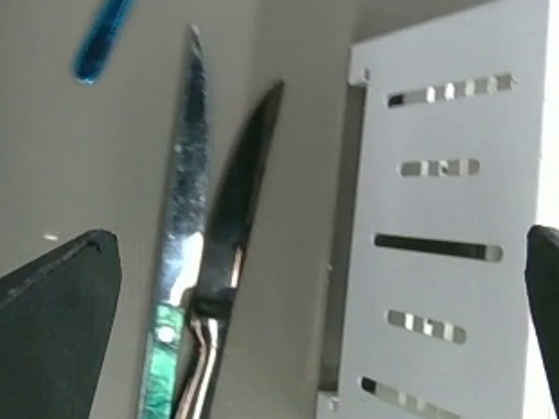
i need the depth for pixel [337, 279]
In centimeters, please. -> 34.4cm
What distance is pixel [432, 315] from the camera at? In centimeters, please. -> 27.2cm
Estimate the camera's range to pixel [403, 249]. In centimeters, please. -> 29.2cm
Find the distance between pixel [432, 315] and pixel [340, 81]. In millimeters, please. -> 129mm
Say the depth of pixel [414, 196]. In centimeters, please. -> 28.8cm
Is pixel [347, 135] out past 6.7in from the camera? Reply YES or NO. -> YES
